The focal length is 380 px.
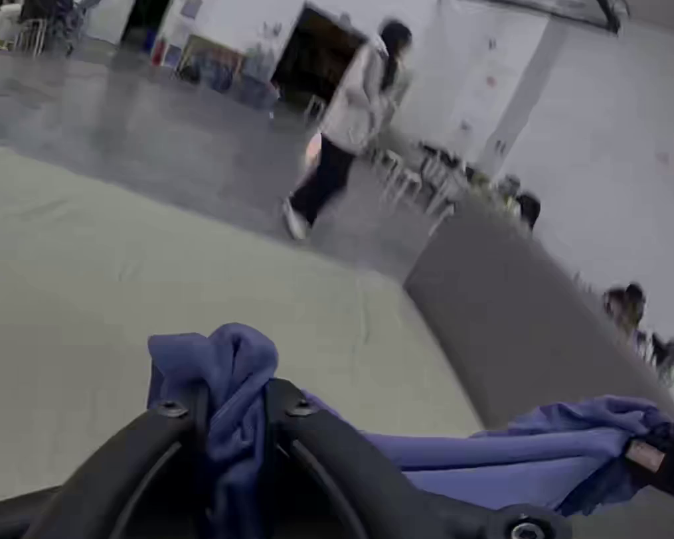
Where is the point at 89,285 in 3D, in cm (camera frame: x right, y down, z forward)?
(-53.5, 5.0, 70.9)

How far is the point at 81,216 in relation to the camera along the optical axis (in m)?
0.845

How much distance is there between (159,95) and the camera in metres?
3.876

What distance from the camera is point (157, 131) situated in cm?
302.2

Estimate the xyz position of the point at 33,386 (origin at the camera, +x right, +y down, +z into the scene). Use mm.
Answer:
(-484, 220, 472)

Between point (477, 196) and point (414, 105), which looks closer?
point (477, 196)

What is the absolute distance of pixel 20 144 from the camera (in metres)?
1.684

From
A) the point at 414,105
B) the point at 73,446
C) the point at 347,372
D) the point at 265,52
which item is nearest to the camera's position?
the point at 73,446

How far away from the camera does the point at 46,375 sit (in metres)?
0.503

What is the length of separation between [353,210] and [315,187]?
1538 mm

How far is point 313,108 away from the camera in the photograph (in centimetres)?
728.9

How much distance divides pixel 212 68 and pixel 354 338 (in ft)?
18.659

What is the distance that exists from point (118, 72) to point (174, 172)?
2.662 metres

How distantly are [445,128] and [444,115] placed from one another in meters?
0.336

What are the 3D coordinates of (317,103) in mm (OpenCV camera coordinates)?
(-281, -3340, 7215)

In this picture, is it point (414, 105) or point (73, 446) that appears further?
point (414, 105)

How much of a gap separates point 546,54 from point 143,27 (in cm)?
784.3

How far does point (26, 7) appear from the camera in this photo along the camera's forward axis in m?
2.284

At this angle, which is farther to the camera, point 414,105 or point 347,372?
point 414,105

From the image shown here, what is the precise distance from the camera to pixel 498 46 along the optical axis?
696.5 cm

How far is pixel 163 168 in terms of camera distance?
254.0cm

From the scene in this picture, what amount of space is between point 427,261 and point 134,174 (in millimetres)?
1955

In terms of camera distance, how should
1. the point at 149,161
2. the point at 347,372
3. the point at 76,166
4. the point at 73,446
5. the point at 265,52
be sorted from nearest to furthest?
1. the point at 73,446
2. the point at 347,372
3. the point at 76,166
4. the point at 149,161
5. the point at 265,52
